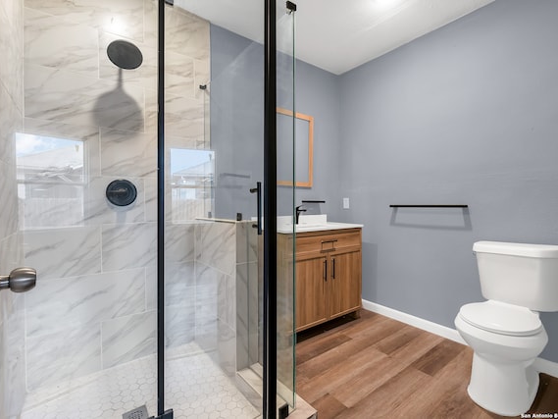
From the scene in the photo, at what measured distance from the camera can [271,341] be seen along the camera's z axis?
0.95 meters

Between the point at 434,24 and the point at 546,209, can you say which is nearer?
the point at 546,209

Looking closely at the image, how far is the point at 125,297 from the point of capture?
1.72 m

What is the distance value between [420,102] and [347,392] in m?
2.21

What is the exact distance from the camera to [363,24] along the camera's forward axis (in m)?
2.10

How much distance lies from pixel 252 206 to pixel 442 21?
2.15 meters

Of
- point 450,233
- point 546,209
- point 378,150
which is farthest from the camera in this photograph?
point 378,150

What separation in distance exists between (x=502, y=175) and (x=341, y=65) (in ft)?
5.86

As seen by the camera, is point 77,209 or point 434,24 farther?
point 434,24

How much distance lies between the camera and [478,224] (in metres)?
1.89

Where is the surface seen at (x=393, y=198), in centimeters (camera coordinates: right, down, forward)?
(105, -10, 239)

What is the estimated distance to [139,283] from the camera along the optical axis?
1.77 meters

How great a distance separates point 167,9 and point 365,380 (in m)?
2.46

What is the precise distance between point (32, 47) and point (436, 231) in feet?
9.31

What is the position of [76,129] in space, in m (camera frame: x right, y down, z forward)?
(-1.14, -0.46, 1.58)

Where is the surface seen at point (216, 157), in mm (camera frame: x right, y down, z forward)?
(-386, -323, 1689)

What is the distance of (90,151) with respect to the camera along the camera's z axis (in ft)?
5.31

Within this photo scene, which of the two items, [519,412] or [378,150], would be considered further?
[378,150]

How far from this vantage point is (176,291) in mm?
1736

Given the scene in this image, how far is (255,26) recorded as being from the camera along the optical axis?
3.74 ft

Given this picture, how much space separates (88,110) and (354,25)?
1991 millimetres

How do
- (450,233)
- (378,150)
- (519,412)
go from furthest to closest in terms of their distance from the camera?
(378,150) → (450,233) → (519,412)

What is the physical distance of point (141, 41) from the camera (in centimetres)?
176
